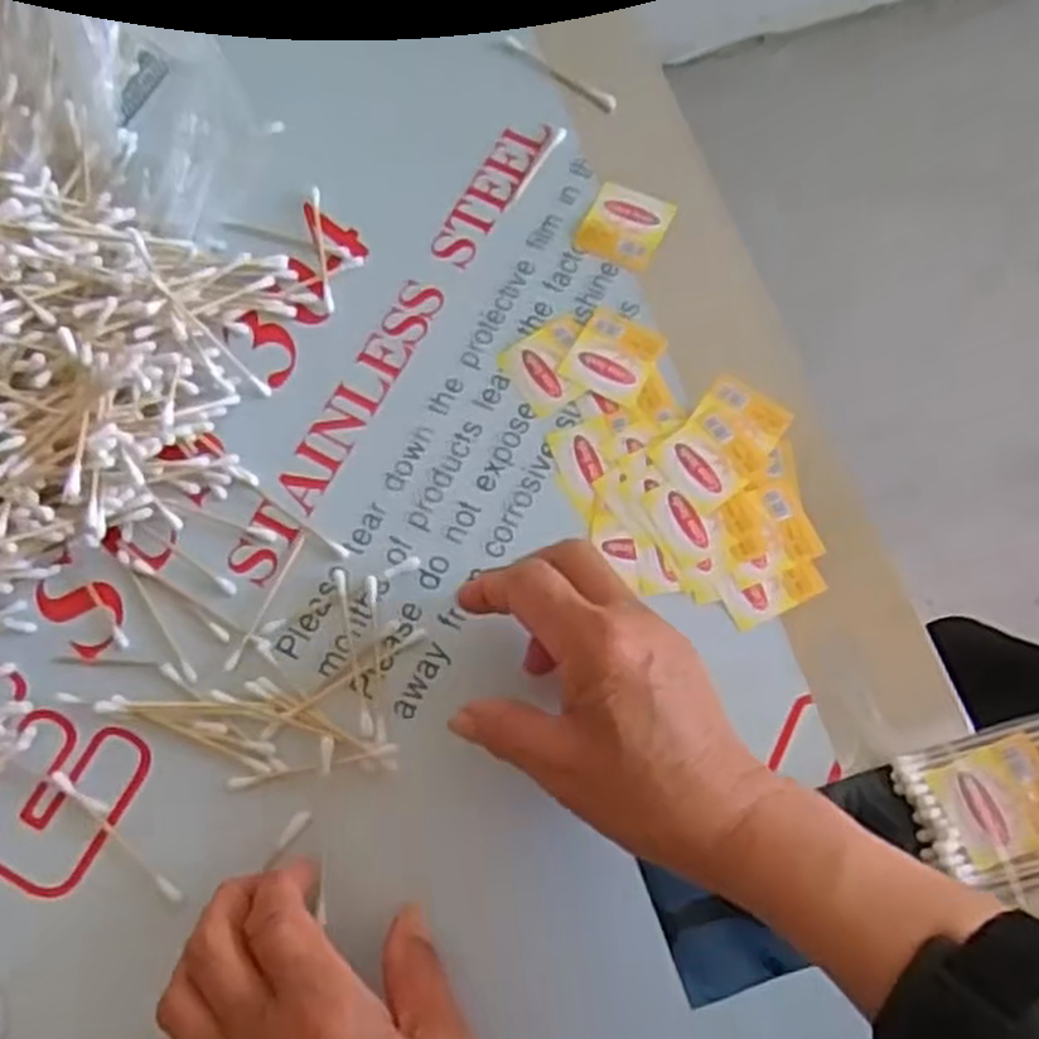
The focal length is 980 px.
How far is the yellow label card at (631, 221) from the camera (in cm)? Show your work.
Opposite edges: (585, 214), (662, 241)
Physical size ~ 4.1 cm
Size in pixels = sqrt((662 - 585)**2 + (241 - 214)**2) = 82 px
Depth = focal length * physical size / size in pixels = 980 * 4.1 / 82 = 49.0 cm
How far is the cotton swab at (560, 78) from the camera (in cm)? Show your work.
Opposite edges: (503, 38), (615, 108)
Physical size ~ 7.1 cm
Size in pixels = sqrt((615 - 503)**2 + (108 - 38)**2) = 132 px
Depth = focal length * physical size / size in pixels = 980 * 7.1 / 132 = 52.7 cm
